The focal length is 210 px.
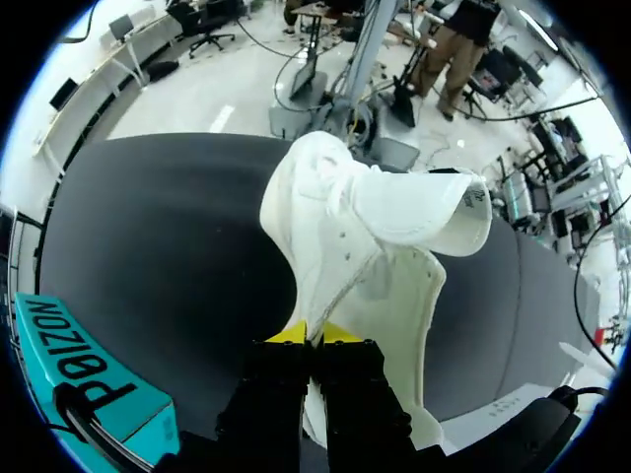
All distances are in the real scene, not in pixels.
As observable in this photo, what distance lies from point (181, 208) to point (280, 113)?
2.669ft

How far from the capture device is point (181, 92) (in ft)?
4.15

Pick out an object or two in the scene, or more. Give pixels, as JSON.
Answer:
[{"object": "sneaker", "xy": [365, 236]}]

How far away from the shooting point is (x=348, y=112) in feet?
2.95

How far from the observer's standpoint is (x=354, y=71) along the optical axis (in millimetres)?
610

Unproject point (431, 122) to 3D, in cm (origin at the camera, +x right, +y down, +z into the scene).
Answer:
(98.1, -101.6, 136.1)

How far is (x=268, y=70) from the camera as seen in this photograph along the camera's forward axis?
138.5 centimetres

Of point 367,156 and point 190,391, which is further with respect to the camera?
point 367,156

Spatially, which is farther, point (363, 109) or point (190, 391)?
point (363, 109)

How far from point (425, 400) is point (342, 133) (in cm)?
114.1

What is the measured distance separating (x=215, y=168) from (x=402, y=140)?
89.0cm

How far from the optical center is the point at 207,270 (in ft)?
0.74

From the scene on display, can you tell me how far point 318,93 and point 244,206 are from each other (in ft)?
3.19

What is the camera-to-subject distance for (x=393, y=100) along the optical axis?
2.917ft

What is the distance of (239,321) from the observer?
21.5 cm

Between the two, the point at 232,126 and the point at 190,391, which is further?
the point at 232,126

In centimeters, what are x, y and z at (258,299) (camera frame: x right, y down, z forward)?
(-6.5, 6.5, 22.4)

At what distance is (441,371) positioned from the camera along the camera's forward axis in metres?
0.22
